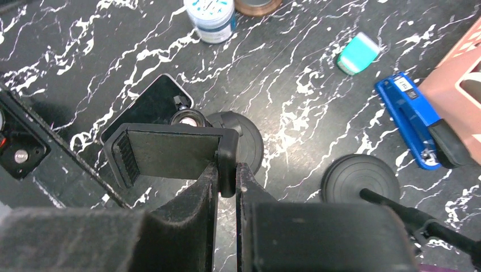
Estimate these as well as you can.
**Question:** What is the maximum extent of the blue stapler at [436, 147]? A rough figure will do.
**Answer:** Somewhere around 14 centimetres.

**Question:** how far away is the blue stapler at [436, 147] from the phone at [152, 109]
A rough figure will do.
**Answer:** 40 centimetres

